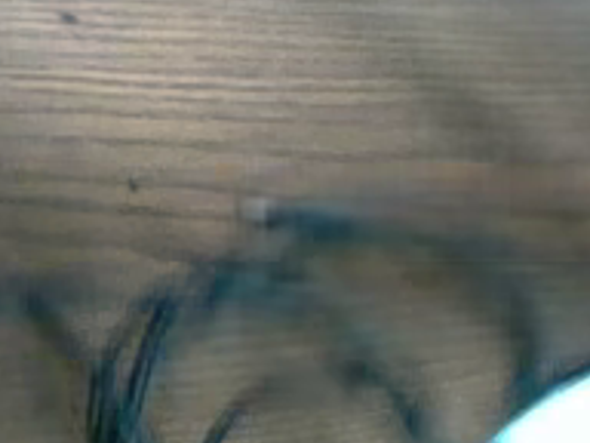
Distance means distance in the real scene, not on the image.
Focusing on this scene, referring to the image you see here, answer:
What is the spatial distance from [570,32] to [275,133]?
169mm

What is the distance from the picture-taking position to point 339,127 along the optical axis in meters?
0.405

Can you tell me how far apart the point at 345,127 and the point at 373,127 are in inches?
0.49

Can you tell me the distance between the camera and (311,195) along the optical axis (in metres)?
0.384

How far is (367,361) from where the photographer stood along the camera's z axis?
1.172 ft

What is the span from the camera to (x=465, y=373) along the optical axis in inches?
14.55

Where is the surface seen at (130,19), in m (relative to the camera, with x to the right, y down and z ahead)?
(-0.065, -0.077, 0.394)

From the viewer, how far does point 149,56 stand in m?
0.389

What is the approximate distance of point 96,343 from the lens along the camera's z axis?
1.062ft

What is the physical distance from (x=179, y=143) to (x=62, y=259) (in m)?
0.068

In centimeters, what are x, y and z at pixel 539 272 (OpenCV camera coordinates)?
(9.6, 2.1, 40.5)

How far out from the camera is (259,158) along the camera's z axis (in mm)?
384

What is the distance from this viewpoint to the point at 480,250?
0.400 m

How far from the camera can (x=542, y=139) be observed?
17.36 inches

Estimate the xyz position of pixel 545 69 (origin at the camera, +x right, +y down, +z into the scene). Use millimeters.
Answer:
(110, -66, 463)
